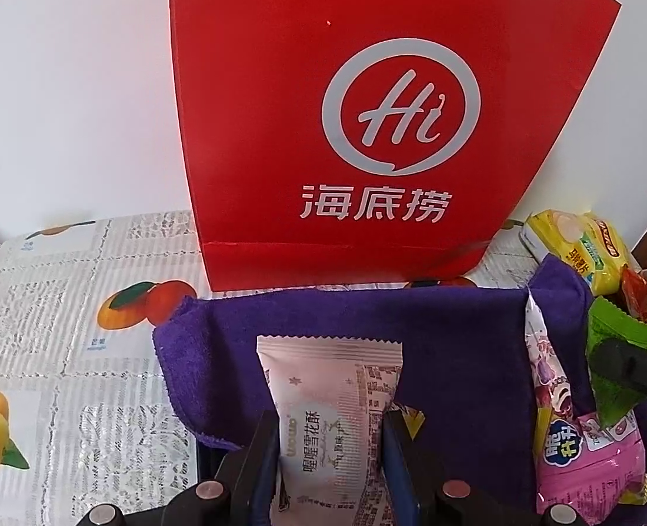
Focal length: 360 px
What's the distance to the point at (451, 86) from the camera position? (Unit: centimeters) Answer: 16.2 centimeters.
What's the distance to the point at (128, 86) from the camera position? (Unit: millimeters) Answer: 244 millimeters.
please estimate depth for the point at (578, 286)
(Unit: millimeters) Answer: 272 millimeters.
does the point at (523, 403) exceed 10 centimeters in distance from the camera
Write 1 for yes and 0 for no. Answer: 1
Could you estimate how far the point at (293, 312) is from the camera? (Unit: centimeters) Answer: 22.4 centimeters.
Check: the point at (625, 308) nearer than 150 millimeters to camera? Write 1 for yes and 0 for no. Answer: 0
